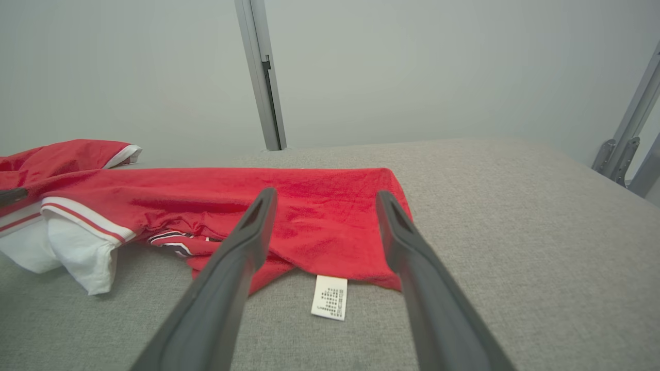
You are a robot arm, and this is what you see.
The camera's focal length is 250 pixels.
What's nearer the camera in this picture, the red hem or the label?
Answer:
the label
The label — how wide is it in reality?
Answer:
0.025 m
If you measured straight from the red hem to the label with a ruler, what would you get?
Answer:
0.090 m
